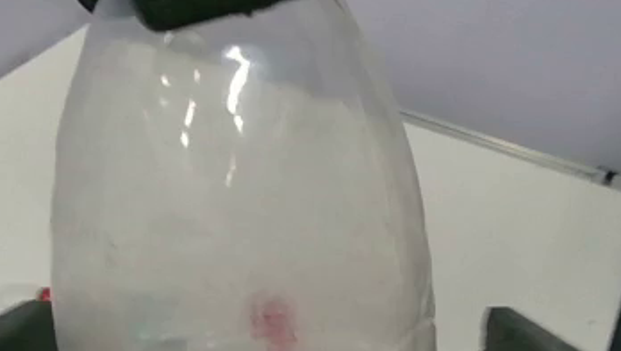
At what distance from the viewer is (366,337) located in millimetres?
111

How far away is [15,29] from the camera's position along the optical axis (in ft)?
2.94

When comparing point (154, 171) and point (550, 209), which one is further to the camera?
point (550, 209)

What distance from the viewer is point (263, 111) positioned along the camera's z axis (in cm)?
10.2

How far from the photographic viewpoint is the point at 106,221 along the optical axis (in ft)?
0.34

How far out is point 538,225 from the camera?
2.437ft

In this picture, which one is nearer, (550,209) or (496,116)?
(550,209)

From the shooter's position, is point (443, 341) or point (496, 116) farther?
point (496, 116)

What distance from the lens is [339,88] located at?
0.355 ft

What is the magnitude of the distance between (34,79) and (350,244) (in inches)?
33.45

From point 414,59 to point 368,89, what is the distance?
31.80 inches

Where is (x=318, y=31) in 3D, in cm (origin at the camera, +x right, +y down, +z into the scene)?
(0.1, -1.9, 10.6)

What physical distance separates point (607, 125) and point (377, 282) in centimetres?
79.5

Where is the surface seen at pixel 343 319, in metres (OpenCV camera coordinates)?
(0.005, 0.021, 0.109)

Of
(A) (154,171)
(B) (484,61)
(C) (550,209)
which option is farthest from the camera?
(B) (484,61)

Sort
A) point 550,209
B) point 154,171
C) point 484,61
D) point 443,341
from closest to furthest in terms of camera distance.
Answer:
1. point 154,171
2. point 443,341
3. point 550,209
4. point 484,61

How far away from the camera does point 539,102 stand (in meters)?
0.86

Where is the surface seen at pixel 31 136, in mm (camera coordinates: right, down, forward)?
(-291, -40, 804)

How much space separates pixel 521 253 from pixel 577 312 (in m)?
0.08

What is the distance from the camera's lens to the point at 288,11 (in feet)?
0.34

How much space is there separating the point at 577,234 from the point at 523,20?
0.24 meters

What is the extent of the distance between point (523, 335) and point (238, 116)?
0.194 ft

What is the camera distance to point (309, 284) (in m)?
0.11
